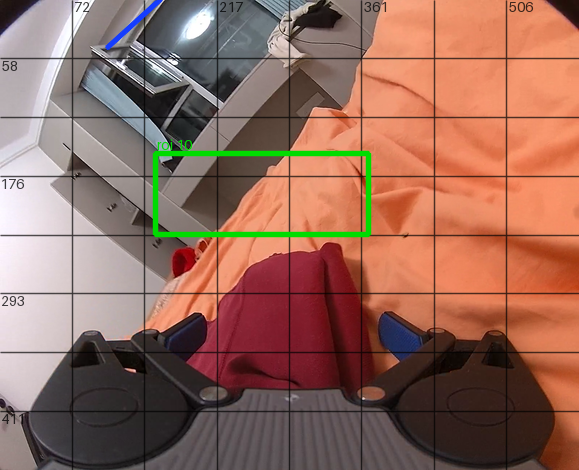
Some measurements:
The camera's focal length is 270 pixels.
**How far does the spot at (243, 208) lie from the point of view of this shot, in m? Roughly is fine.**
0.6 metres.

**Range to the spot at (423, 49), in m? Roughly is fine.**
0.2 metres.

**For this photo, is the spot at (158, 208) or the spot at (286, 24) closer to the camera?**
The spot at (286, 24).

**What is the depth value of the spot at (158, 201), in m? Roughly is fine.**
2.0 metres.

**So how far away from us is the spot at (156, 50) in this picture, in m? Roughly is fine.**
1.9 metres.

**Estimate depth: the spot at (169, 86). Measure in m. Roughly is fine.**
1.8 metres.

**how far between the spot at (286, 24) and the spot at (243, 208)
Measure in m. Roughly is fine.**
1.5 metres.

